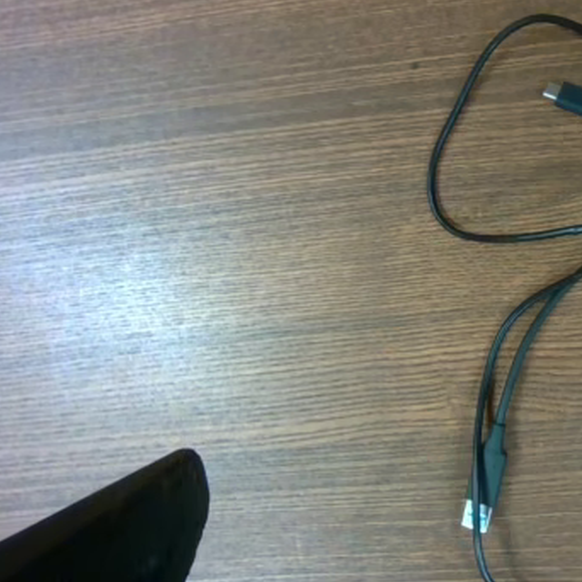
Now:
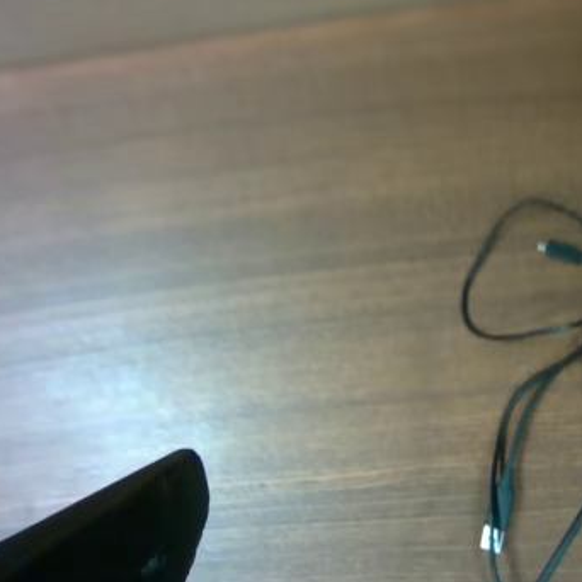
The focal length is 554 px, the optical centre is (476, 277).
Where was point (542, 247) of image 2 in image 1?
[550, 94]
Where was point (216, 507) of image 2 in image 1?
[99, 473]
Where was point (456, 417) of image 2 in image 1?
[424, 350]
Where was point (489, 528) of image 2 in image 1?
[473, 502]
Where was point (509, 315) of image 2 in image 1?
[500, 201]
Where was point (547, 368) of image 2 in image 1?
[555, 282]
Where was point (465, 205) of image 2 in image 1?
[431, 23]
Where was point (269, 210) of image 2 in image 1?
[123, 32]
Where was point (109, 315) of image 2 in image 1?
out of view
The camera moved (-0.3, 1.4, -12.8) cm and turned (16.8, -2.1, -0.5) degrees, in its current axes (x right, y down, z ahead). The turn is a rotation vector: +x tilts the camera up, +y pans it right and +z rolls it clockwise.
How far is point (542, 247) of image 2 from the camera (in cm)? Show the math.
Same point in image 1: (550, 94)
Lens distortion: small
Without the rotation = (550, 94) rotated by (-16.8, 2.1, 0.5) degrees = (567, 263)
Disparity in x = 567 − 542 = 25 px
Pixels from centre = 567 − 476 = 91 px
Depth = (focal length × move right − pixels from centre × move ahead) / disparity = (554 × (-0.3) − 91 × (-12.8)) / 25 = (-166.2 − (-1164.8)) / 25 = 998.6 / 25 = 39.9 cm
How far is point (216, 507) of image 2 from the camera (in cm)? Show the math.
Same point in image 1: (99, 473)
Lens distortion: small
Without the rotation = (99, 473) rotated by (-16.8, 2.1, 0.5) degrees = (67, 671)
Disparity in y = 671 − 507 = 164 px
Pixels from centre = 671 − 277 = 394 px
Depth = (focal length × move down − pixels from centre × move ahead) / disparity = (554 × 1.4 − 394 × (-12.8)) / 164 = (775.6 − (-5043.2)) / 164 = 5818.8 / 164 = 35.5 cm
